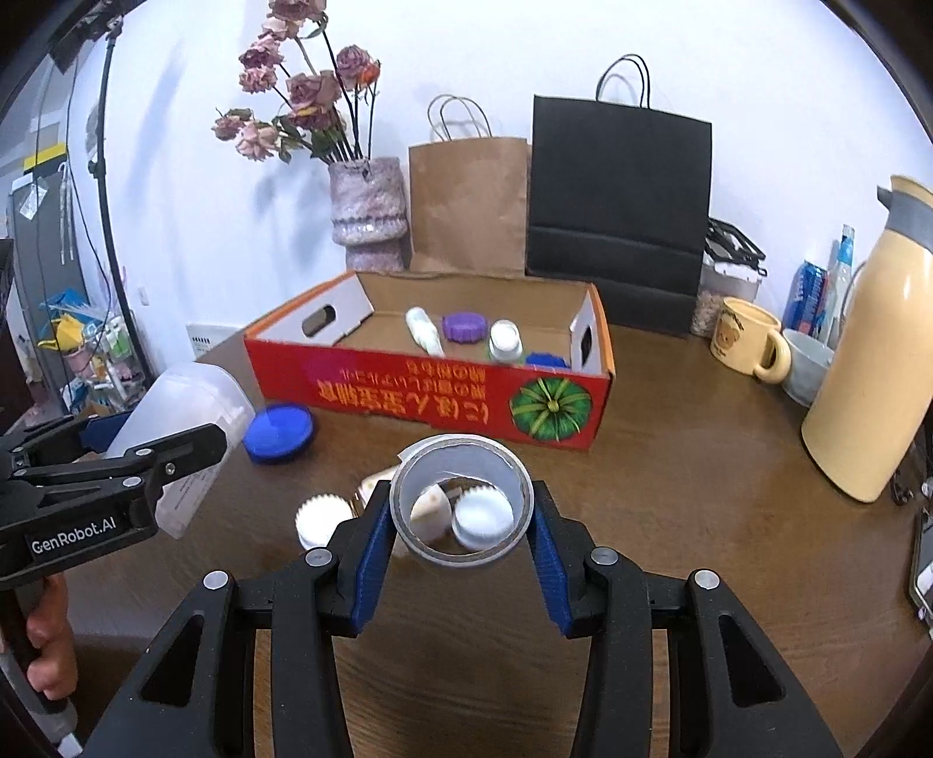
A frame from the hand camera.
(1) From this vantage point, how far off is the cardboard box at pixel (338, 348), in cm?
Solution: 26.8 cm
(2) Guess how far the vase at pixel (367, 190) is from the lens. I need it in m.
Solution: 0.482 m
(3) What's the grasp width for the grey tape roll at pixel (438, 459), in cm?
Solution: 4.2 cm
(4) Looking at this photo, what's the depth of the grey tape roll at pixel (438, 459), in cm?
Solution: 12.0 cm
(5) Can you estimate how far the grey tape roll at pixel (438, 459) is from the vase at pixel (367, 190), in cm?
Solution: 51.7 cm
